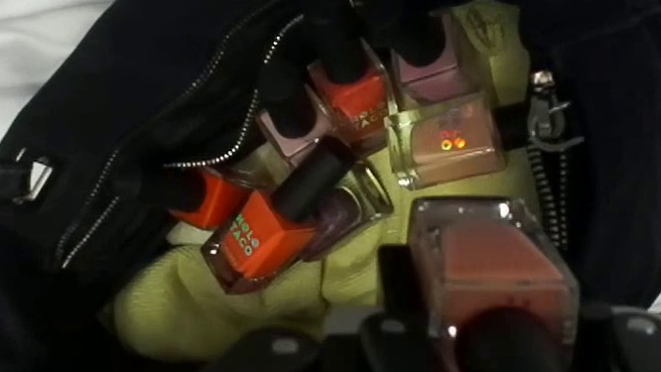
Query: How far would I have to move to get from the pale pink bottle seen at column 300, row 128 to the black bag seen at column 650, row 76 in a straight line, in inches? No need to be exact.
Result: approx. 5 in
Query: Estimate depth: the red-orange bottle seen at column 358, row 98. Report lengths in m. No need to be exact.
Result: approx. 0.29 m
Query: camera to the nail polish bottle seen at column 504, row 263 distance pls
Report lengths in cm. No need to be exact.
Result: approx. 14 cm
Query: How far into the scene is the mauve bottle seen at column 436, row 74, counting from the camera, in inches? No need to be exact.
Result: approx. 11 in
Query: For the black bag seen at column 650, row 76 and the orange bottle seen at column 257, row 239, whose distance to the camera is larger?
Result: the orange bottle
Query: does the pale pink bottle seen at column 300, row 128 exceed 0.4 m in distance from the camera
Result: no
